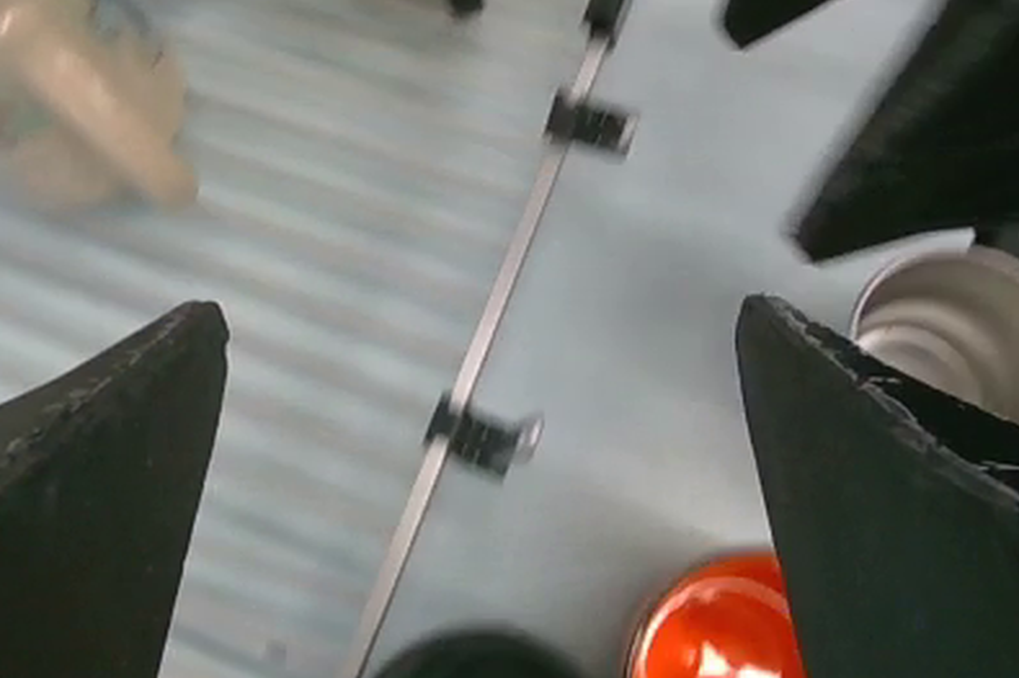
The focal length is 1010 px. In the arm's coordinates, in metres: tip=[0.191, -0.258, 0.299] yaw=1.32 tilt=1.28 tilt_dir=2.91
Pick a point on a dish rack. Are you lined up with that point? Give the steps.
Dish rack: at (375, 143)
Where the gripper would land if lowered straight down: (527, 520)
Gap right in the image ≈ -0.069 m
Gap up in the image ≈ 0.174 m
Image right, in the arm's axes = (cos(yaw), sin(yaw)) = (cos(1.32), sin(1.32)) = (0.248, 0.969)
Image up, in the arm's axes = (-sin(yaw), cos(yaw)) = (-0.969, 0.248)
Move = gap right × image right + gap up × image up = -0.069 × (0.248, 0.969) + 0.174 × (-0.969, 0.248) = (-0.186, -0.024) m
Target = tip + move = (0.191, -0.258) + (-0.186, -0.024) = (0.005, -0.282) m
Distance to move = √((-0.186)² + (-0.024)²) = 0.188 m
Lined up (within 0.02 m)? 0.188 ≥ 0.02, so no
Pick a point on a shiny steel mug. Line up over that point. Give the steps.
Shiny steel mug: at (973, 323)
Where the gripper would land if lowered straight down: (527, 520)
Gap right in the image ≈ 0.169 m
Gap up in the image ≈ 0.062 m
Image right, in the arm's axes = (cos(yaw), sin(yaw)) = (cos(1.32), sin(1.32)) = (0.248, 0.969)
Image up, in the arm's axes = (-sin(yaw), cos(yaw)) = (-0.969, 0.248)
Move = gap right × image right + gap up × image up = 0.169 × (0.248, 0.969) + 0.062 × (-0.969, 0.248) = (-0.018, 0.179) m
Target = tip + move = (0.191, -0.258) + (-0.018, 0.179) = (0.173, -0.079) m
Distance to move = √((-0.018)² + 0.179²) = 0.180 m
Lined up before the move (within 0.02 m)? 0.180 ≥ 0.02, so no
